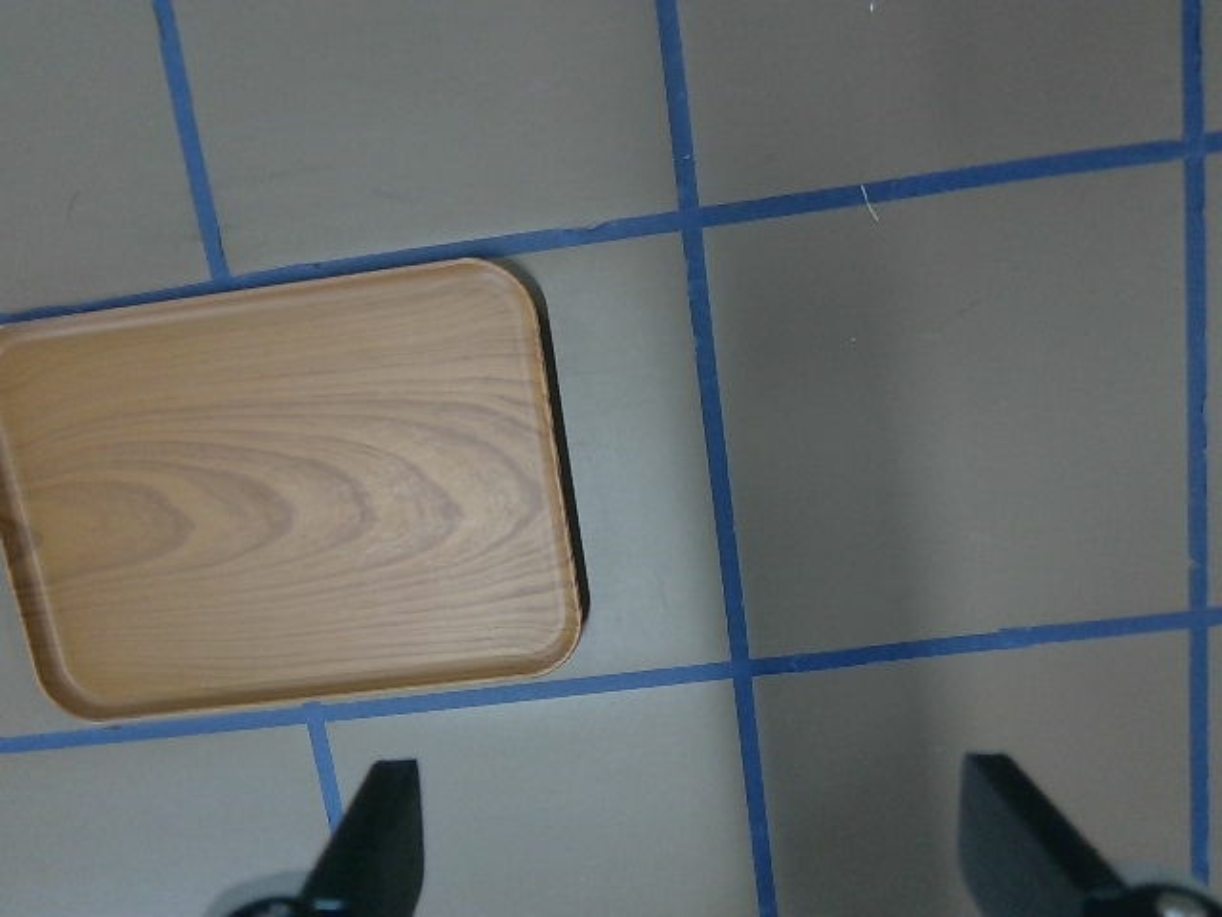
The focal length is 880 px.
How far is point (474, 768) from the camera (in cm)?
50.3
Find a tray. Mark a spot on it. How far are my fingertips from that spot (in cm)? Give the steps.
Where the fingertips would meet: at (684, 778), depth ≈ 16.0 cm
Tray: at (281, 491), depth ≈ 47.3 cm
Forward = object depth - fingertip depth = 47.3 - 16.0 = 31.3 cm
Right of the fingertips ≈ -19.3 cm
Down from the fingertips ≈ -4.0 cm
Distance = √(forward² + right² + down²) = √(31.3² + (-19.3)² + (-4.0)²) = 37.0 cm
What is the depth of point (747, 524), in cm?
46.8
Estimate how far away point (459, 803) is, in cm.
50.8
